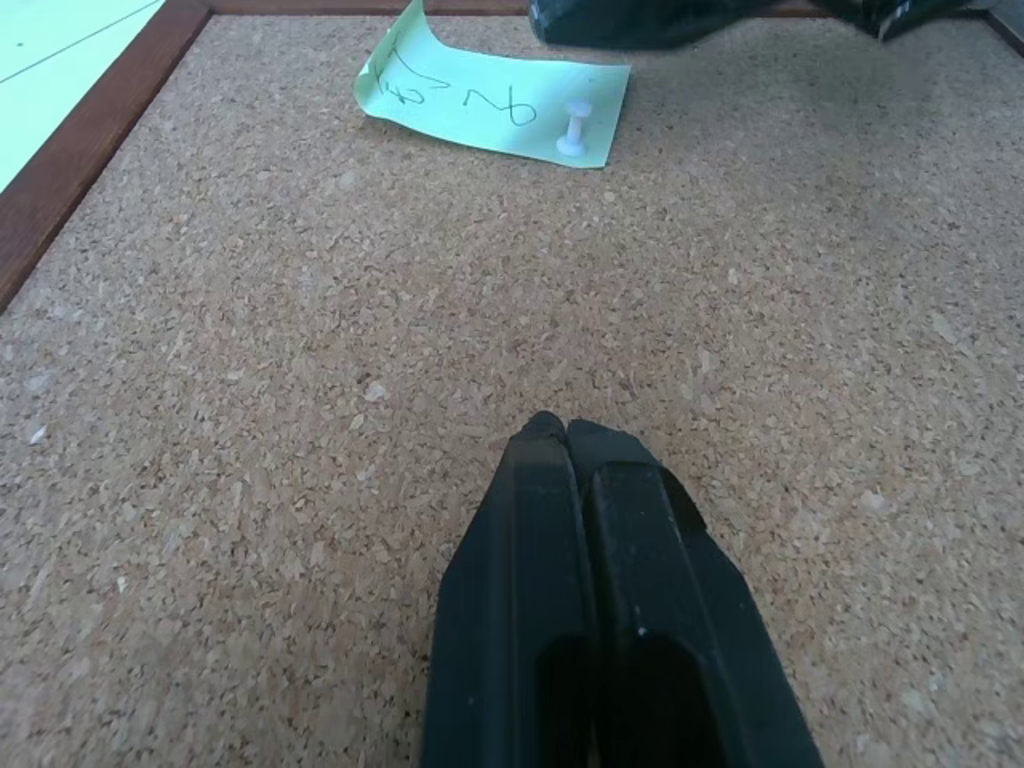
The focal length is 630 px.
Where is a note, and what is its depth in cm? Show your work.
Location: (488, 100)
Opposite edges: (373, 51), (615, 129)
Span in the image = sqrt((615 - 373)**2 + (129 - 51)**2) = 254 px
Physical span ~ 6.9 cm
Depth = focal length * physical span / span in the image = 630 * 6.9 / 254 = 17.1 cm
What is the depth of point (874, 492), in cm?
10.2
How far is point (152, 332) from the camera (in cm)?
12.4
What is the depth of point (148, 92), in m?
0.179
